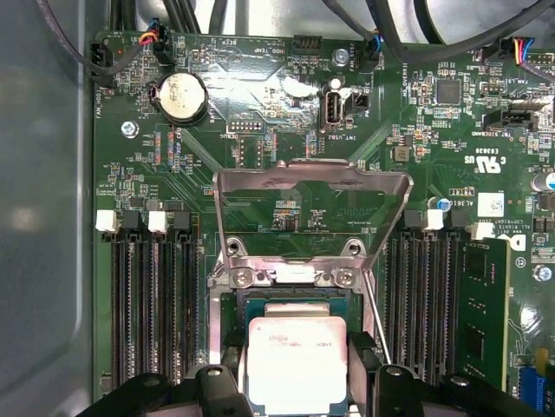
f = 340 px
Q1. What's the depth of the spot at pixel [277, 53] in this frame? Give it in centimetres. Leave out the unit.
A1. 15.7

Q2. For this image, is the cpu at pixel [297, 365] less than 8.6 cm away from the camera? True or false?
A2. False

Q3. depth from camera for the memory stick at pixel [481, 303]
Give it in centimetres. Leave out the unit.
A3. 14.4

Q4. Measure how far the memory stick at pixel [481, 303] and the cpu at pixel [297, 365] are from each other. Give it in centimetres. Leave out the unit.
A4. 8.2

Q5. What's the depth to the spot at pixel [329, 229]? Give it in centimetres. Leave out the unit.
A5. 16.0

